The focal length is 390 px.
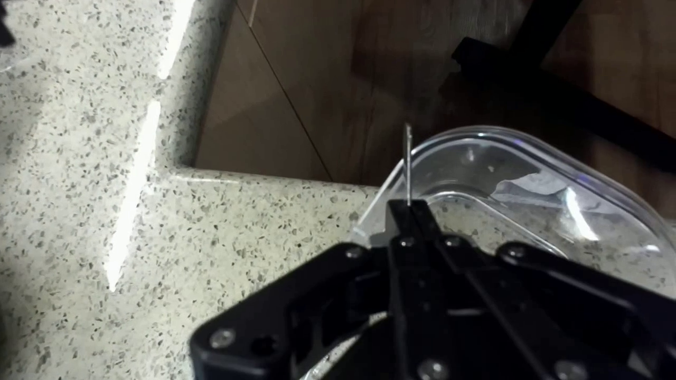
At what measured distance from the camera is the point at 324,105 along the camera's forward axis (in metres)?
0.809

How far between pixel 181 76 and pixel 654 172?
1.226 meters

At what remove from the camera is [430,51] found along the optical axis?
3.956 ft

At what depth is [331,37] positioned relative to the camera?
805 mm

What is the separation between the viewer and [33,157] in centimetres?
26.6

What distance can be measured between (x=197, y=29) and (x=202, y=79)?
36 mm

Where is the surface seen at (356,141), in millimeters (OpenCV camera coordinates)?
(47, -149, 1162)

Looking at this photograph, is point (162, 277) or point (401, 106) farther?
point (401, 106)

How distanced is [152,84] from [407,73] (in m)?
1.027

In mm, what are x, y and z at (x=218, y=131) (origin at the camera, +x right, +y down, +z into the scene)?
(-113, -56, 361)

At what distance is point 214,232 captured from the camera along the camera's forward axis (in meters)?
0.238

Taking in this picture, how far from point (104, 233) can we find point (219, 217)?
0.076 m

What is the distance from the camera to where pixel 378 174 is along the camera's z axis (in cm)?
113.1

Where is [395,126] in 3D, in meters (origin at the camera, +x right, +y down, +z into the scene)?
(0.165, -0.191, 1.160)

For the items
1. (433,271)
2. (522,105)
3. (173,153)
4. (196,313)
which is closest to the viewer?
(433,271)

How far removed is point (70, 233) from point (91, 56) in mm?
130

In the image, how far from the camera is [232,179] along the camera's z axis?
247 mm

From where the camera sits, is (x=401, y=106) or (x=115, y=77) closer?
(x=115, y=77)

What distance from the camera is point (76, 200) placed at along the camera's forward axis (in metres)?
0.254

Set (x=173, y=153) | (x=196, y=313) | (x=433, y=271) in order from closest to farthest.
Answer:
(x=433, y=271) < (x=196, y=313) < (x=173, y=153)

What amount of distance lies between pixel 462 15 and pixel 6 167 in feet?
4.129

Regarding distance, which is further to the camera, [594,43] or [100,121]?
[594,43]

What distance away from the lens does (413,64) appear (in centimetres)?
120.1
